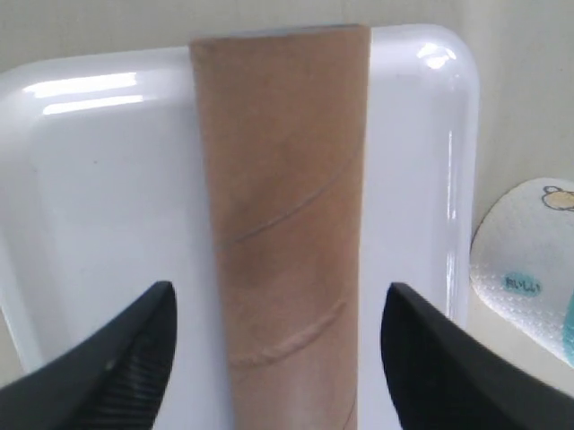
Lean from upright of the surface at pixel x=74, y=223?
88 degrees

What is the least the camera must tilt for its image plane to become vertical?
60 degrees

